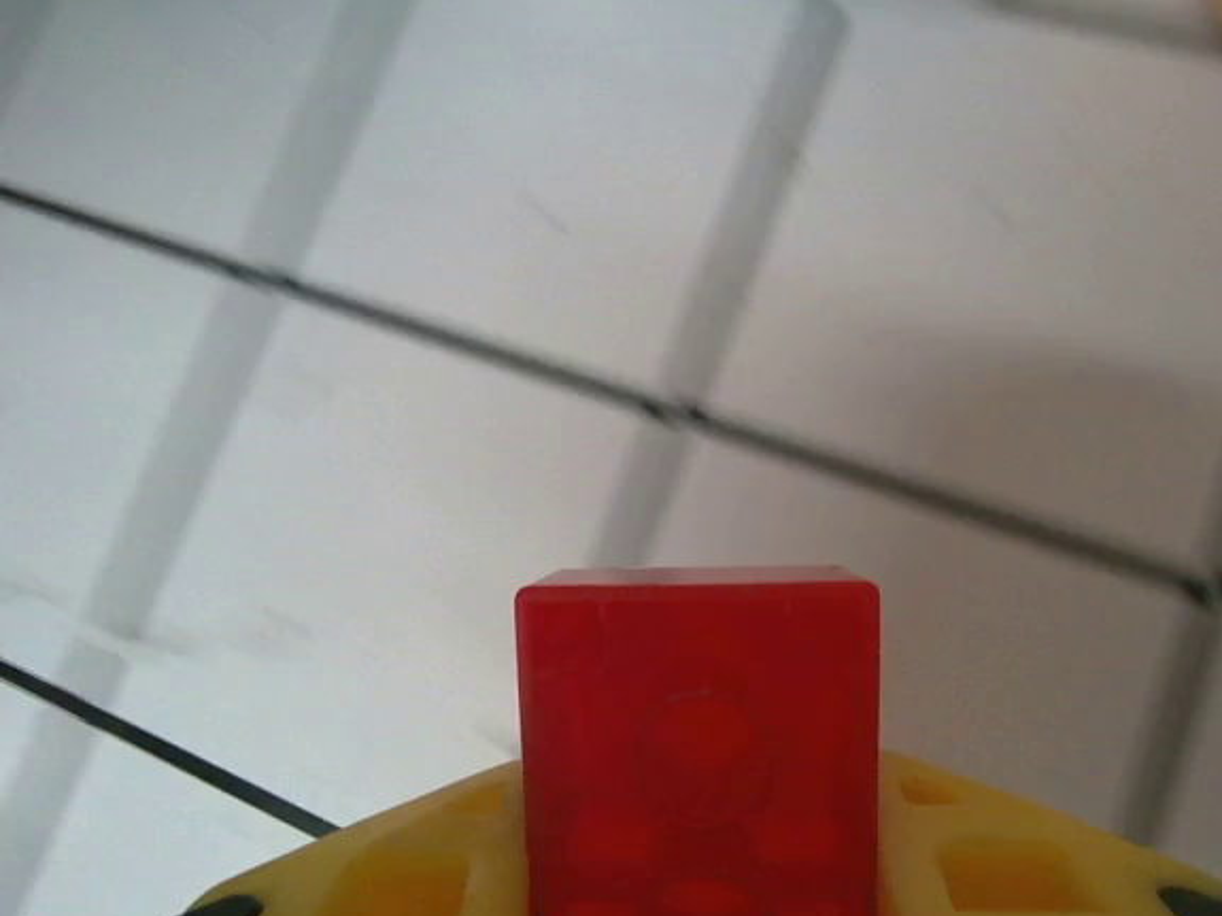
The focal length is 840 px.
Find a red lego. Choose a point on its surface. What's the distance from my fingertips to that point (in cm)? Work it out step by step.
Where the fingertips would meet: pixel (698, 805), depth ≈ 9.3 cm
Red lego: pixel (702, 700), depth ≈ 6.5 cm
Forward = object depth − fingertip depth = 6.5 − 9.3 = -2.8 cm
Right of the fingertips ≈ 0.0 cm
Down from the fingertips ≈ -1.9 cm
Distance = √(forward² + right² + down²) = √((-2.8)² + 0.0² + (-1.9)²) = 3.4 cm
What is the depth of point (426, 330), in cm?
17.7
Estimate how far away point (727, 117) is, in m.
0.172
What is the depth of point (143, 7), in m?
0.205
